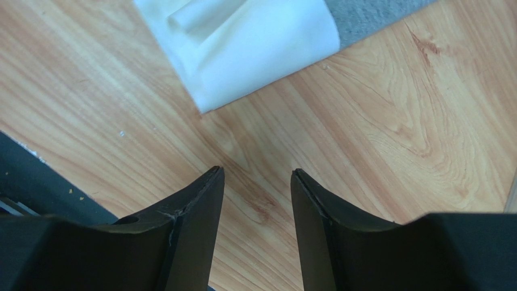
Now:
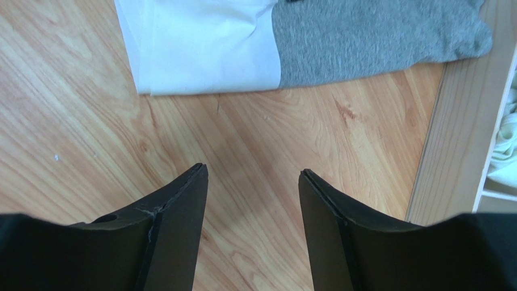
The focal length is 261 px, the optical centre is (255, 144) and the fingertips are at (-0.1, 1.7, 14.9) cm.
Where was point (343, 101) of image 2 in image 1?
[422, 33]
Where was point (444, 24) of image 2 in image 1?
out of view
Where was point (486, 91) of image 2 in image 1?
out of view
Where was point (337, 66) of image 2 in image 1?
out of view
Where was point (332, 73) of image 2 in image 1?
[404, 6]
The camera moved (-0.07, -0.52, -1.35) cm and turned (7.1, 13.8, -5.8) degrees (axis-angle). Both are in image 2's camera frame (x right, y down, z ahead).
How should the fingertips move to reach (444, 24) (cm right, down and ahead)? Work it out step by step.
Match in image 1: out of view, so can't triangulate
Depth by eye ≈ 19.4 cm
Right of the camera ≈ 14.3 cm
Down from the camera ≈ -9.0 cm
Offset = (right, down, depth) - fingertips = (14.3, -9.0, 19.4) - (-0.1, 1.7, 14.9) = (14.4, -10.7, 4.5) cm
Would the fingertips close on that exact spot? no
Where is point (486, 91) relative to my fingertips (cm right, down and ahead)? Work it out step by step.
Match in image 1: out of view, so can't triangulate
Depth by eye ≈ 20.2 cm
Right of the camera ≈ 18.2 cm
Down from the camera ≈ -4.1 cm
Offset = (right, down, depth) - fingertips = (18.2, -4.1, 20.2) - (-0.1, 1.7, 14.9) = (18.3, -5.8, 5.3) cm
Would the fingertips close on that exact spot? no
